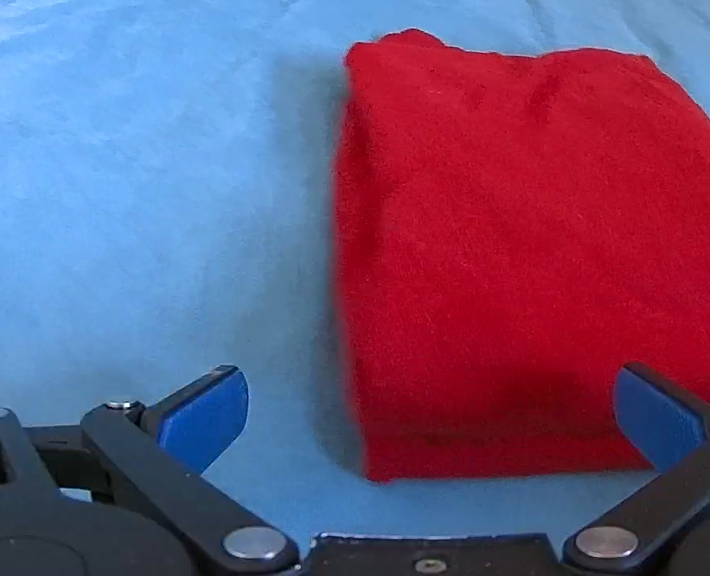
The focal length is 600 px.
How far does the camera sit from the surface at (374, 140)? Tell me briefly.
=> In this image, the depth of the surface at (374, 140) is roughly 10.3 in.
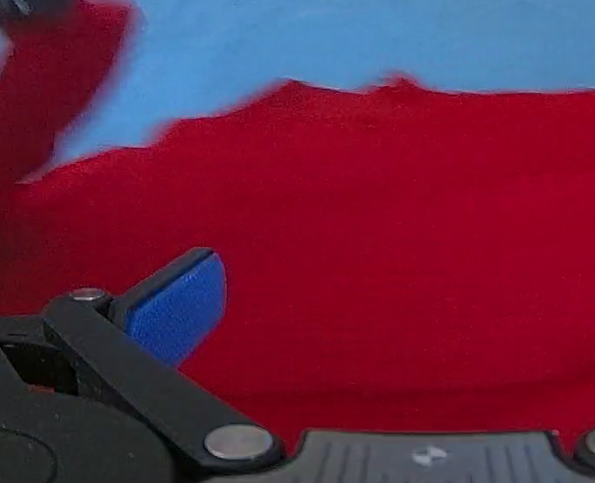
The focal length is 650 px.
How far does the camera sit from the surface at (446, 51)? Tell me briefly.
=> In this image, the depth of the surface at (446, 51) is roughly 17.5 in.
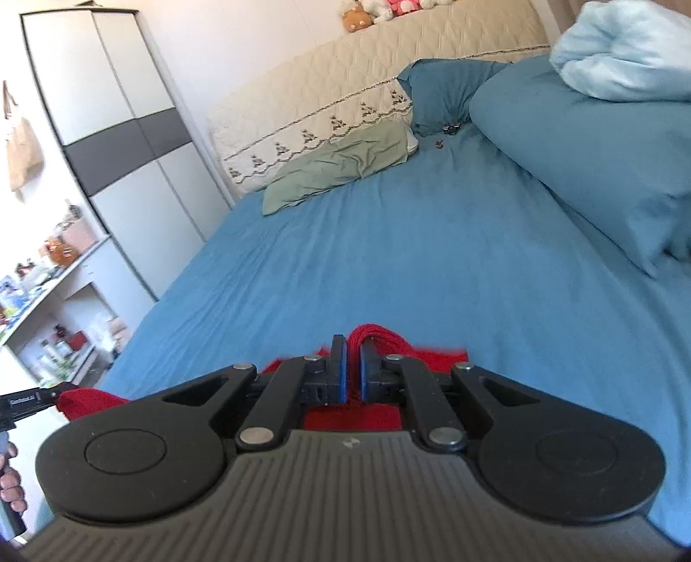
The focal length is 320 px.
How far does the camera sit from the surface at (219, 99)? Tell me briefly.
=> In this image, the depth of the surface at (219, 99) is roughly 59.3 in.
